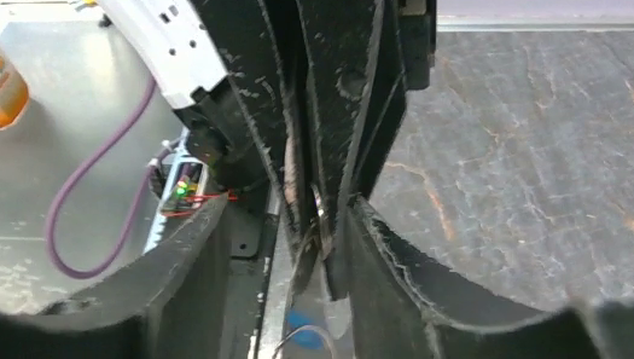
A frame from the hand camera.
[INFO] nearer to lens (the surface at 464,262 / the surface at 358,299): The surface at 358,299.
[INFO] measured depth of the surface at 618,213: 19.7 inches.
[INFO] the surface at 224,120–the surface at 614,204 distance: 14.7 inches.
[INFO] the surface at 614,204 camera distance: 19.9 inches.
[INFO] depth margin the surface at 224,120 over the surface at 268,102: 11.3 inches.
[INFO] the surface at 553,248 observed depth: 19.2 inches.
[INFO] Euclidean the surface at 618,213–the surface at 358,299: 18.6 inches.
